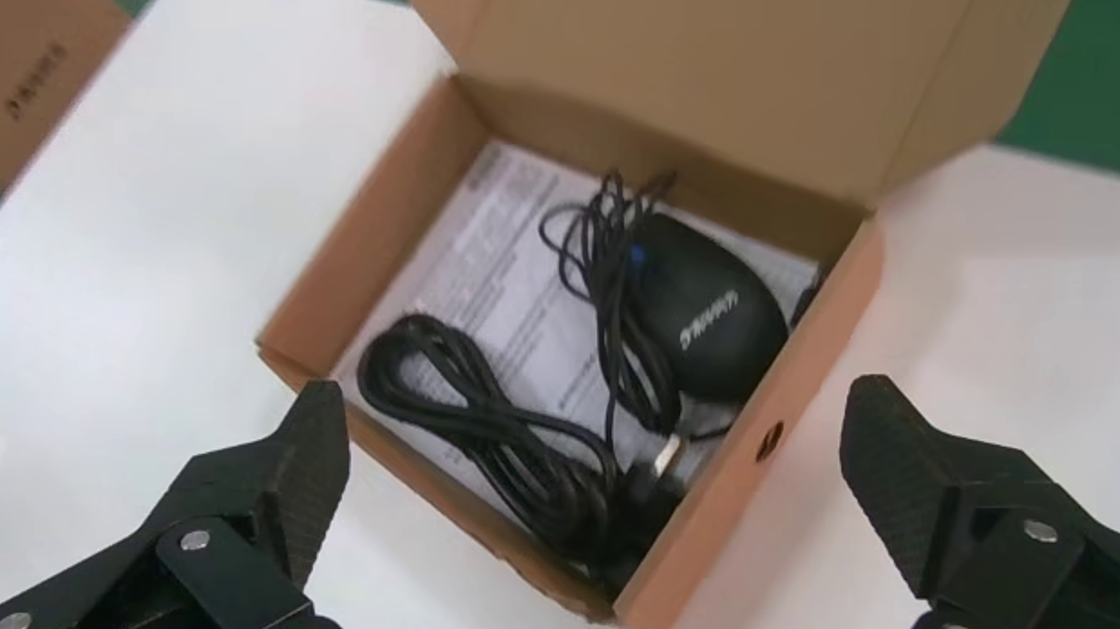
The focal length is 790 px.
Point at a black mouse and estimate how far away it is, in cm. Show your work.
Pixel: (702, 302)
Opposite edges: (659, 344), (741, 262)
Apparent span = sqrt((741 - 659)^2 + (344 - 262)^2) = 116 px
Real span ≈ 4.8 cm
Distance = focal length * real span / apparent span = 790 * 4.8 / 116 = 32.7 cm
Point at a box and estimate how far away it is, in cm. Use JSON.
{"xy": [784, 56], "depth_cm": 31.5}
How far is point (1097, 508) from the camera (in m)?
0.27
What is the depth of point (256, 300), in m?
0.48
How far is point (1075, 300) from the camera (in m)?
0.30
